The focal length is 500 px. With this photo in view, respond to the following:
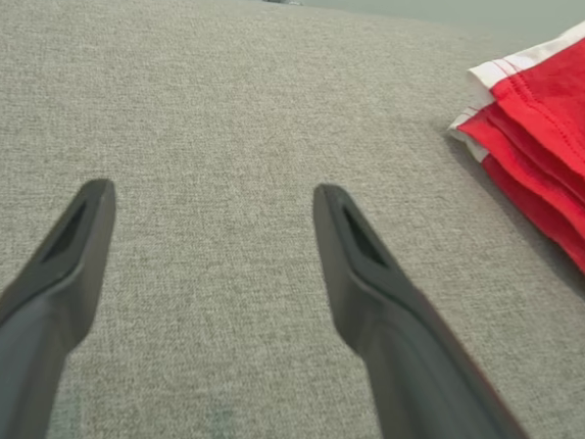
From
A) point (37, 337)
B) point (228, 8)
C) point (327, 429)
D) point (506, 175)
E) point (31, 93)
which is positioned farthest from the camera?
point (228, 8)

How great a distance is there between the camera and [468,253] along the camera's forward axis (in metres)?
0.218

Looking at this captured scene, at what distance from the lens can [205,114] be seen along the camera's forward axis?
0.734ft

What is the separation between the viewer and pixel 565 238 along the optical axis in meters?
0.232

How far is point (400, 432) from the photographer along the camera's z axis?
7.5 centimetres

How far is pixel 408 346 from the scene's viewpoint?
79mm

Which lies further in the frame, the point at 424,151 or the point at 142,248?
the point at 424,151

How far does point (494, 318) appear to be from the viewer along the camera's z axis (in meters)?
0.200

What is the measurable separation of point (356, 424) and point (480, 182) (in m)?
0.143

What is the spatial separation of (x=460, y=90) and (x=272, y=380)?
23.2cm

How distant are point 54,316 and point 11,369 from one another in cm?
1.1

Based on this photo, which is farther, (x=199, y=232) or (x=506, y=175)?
(x=506, y=175)

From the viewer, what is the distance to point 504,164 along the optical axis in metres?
0.241

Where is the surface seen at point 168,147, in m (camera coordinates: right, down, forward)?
(-0.051, -0.030, 0.201)

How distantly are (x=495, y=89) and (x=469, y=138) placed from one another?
0.088 feet

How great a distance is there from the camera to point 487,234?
23.0cm

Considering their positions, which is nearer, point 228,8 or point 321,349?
point 321,349

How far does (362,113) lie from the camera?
263mm

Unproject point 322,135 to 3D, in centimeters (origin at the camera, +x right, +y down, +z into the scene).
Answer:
(1.3, -4.0, 24.0)

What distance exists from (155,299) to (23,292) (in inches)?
3.34

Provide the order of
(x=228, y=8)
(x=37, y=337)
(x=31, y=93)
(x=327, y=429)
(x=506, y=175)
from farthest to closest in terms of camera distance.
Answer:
(x=228, y=8)
(x=506, y=175)
(x=31, y=93)
(x=327, y=429)
(x=37, y=337)

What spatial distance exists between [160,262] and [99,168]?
0.047m

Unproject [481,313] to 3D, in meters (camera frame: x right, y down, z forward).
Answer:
(0.067, 0.034, 0.199)
